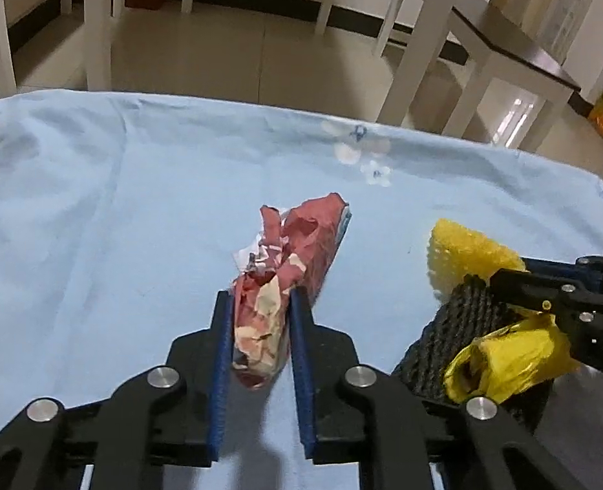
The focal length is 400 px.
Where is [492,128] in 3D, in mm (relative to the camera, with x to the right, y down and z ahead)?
(811, -462, 1482)

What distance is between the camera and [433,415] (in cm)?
7.6

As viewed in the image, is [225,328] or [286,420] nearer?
[225,328]

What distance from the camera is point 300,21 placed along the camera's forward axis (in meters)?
1.630

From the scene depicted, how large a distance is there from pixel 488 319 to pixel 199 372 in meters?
0.153

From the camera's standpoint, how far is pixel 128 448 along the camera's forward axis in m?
0.058

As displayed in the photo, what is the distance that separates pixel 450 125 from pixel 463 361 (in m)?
0.895

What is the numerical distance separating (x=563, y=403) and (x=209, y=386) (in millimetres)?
207

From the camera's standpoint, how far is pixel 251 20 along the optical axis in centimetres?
150.2

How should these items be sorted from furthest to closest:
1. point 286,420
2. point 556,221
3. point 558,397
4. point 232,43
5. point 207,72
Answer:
point 232,43, point 207,72, point 556,221, point 558,397, point 286,420

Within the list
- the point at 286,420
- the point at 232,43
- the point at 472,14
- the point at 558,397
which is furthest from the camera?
the point at 232,43

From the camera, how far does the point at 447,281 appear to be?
0.707 feet

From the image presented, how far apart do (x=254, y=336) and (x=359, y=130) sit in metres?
0.178

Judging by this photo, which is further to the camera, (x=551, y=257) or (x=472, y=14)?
(x=472, y=14)

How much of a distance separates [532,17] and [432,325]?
3.460 meters

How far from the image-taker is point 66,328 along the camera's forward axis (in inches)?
5.53

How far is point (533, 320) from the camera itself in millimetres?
164

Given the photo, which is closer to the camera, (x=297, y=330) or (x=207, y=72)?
(x=297, y=330)

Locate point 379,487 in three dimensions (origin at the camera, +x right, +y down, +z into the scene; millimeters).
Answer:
(13, 39, 54)

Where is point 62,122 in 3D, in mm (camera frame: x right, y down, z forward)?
(-138, -69, 193)

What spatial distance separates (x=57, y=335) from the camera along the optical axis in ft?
0.450

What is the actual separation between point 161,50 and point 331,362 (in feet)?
4.575

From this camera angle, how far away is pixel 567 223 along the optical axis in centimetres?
28.1
